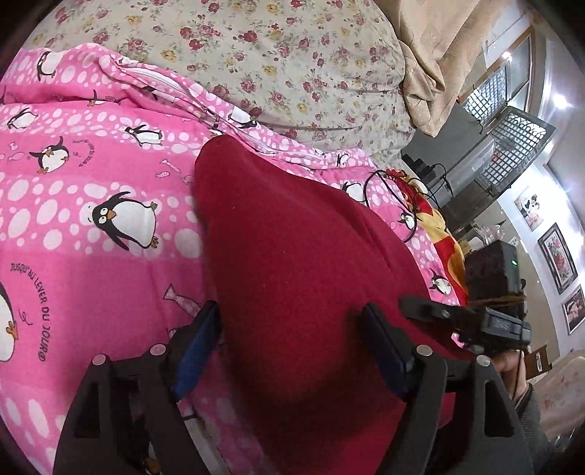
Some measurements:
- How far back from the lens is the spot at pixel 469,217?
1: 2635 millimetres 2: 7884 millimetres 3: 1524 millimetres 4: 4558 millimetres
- 3
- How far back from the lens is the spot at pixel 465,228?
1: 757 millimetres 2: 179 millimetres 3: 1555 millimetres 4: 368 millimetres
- 3
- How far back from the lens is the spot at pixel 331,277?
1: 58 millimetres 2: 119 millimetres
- 2
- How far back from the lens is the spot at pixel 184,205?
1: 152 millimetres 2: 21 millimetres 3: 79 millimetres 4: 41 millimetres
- 1
